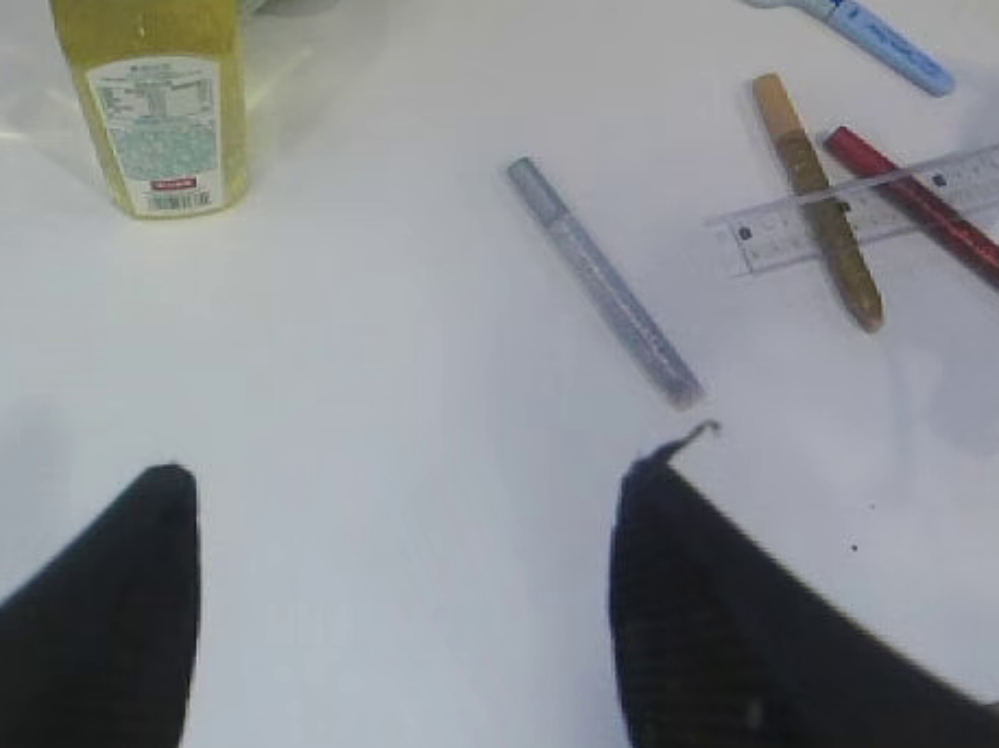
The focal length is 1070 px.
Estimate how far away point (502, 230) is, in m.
0.475
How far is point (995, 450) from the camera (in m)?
0.459
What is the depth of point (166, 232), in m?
0.457
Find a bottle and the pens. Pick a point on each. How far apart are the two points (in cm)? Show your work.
Bottle: pixel (142, 9), depth ≈ 33.1 cm
Pens: pixel (605, 280), depth ≈ 46.0 cm
Gap in the image plane ≈ 18.9 cm
Depth gap = 46.0 − 33.1 = 12.9 cm
Distance = √(gap in the image plane² + depth gap²) = √(18.9² + 12.9²) = 22.9 cm
